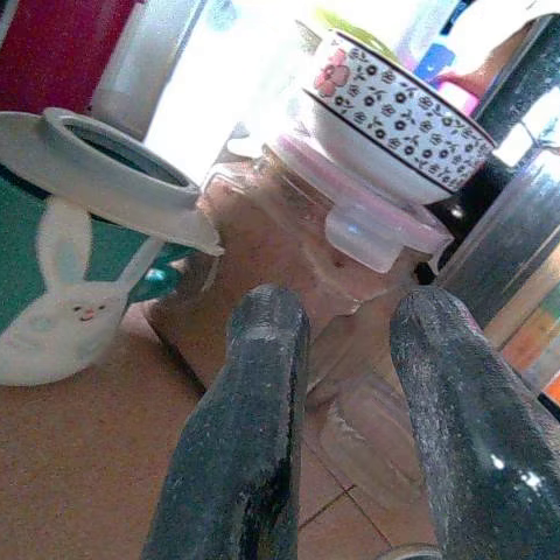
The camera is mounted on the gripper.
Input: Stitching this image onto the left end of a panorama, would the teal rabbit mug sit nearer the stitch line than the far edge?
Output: no
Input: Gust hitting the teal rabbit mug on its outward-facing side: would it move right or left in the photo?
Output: right
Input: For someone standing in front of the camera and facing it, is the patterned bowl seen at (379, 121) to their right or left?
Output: left
